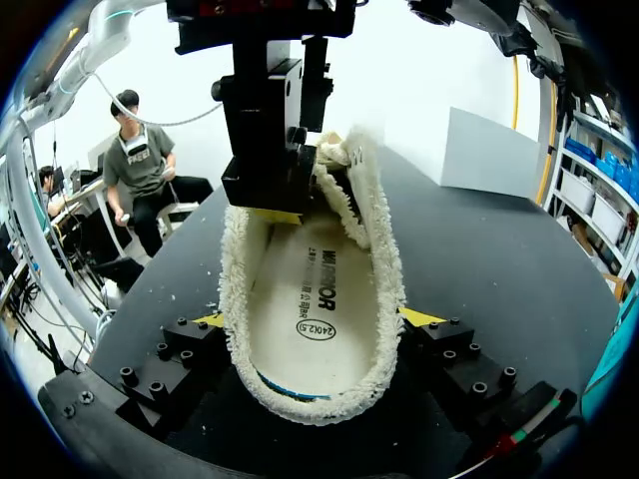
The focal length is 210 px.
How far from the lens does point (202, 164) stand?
1.480m

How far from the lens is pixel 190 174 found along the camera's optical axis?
4.971 feet

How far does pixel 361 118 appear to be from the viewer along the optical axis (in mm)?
1301

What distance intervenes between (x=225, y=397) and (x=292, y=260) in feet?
0.298

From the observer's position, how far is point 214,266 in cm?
16.1

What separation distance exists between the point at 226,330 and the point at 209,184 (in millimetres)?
1320

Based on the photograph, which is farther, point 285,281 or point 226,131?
point 226,131

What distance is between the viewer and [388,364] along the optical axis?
5.9cm

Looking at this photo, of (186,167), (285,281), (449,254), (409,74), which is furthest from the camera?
(186,167)

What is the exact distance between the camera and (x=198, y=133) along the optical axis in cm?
132.7

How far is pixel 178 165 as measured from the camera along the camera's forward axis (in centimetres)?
145.7

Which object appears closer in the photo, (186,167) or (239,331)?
(239,331)

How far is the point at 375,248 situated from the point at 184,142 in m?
1.876

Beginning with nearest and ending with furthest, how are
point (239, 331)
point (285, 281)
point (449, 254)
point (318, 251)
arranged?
point (239, 331)
point (285, 281)
point (318, 251)
point (449, 254)

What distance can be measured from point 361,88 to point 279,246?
1491 mm

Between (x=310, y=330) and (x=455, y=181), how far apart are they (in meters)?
0.358

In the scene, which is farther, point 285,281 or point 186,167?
point 186,167

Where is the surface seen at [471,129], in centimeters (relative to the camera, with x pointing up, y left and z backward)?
(17.9, -25.3, -25.3)

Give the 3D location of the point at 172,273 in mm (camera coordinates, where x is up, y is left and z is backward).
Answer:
(-34, 132, -151)

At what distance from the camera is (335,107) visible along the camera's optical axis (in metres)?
1.260

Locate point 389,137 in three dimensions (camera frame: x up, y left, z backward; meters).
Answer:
(0.296, -0.206, -0.559)

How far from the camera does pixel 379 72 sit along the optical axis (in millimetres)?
1094

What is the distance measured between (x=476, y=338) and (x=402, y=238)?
11.8 centimetres
